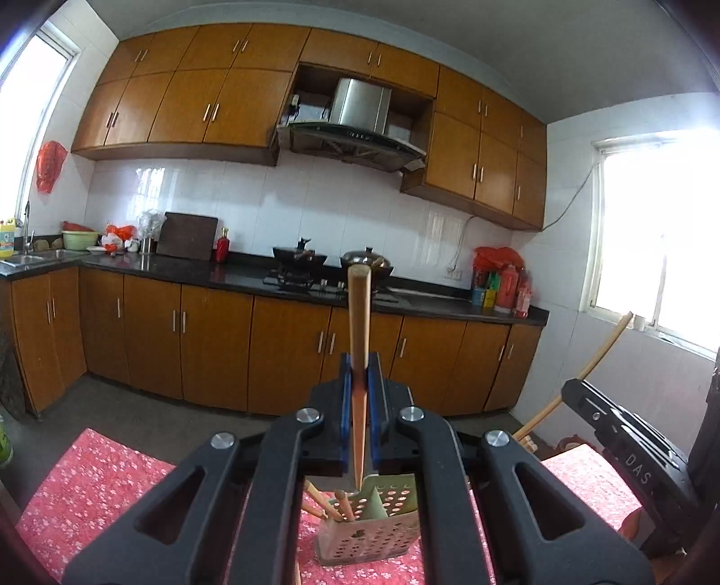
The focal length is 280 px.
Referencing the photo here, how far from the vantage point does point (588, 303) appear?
140.4 centimetres

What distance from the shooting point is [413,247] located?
196.7cm

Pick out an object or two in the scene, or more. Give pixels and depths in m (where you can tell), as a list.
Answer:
- sink [32, 259]
- perforated metal utensil holder [367, 536]
- kitchen counter [234, 275]
- wooden chopstick [359, 324]: 0.095 m
- chopping board [188, 236]: 1.536 m
- red flowered tablecloth [95, 486]

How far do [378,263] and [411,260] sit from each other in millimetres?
535

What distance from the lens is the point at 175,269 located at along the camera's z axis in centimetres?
123.0

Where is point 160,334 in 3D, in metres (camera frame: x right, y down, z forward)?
(-1.014, 0.207, 1.142)

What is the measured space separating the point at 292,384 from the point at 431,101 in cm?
191.9

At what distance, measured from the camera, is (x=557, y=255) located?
1.653m

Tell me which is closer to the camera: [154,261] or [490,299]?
[154,261]

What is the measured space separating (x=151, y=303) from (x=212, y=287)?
366 millimetres

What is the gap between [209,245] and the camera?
158.8cm

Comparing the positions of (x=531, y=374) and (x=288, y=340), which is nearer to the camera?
(x=288, y=340)

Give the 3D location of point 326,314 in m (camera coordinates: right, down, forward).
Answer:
(-0.159, 0.097, 1.328)

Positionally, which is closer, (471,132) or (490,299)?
(471,132)

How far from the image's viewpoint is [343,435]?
7.3cm

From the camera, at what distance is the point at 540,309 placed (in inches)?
68.82

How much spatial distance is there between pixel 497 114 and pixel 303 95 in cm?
141.0

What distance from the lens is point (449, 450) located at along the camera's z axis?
61mm
